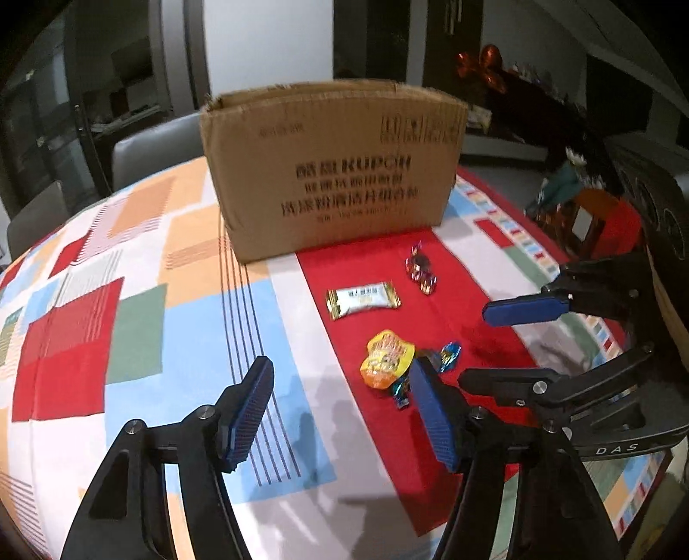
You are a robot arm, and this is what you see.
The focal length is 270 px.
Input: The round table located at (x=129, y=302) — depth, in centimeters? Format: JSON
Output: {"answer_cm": 21.9}
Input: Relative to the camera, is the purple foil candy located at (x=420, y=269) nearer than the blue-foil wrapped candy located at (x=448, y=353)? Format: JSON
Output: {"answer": false}
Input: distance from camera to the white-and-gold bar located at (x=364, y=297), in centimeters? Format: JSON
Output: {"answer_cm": 21.3}
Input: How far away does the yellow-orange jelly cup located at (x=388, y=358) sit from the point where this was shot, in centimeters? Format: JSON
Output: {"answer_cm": 17.1}
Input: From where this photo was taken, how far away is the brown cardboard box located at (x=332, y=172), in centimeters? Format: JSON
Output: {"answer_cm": 20.1}
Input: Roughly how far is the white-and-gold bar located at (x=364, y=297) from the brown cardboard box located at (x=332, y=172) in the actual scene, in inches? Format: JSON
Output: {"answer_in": 4.2}
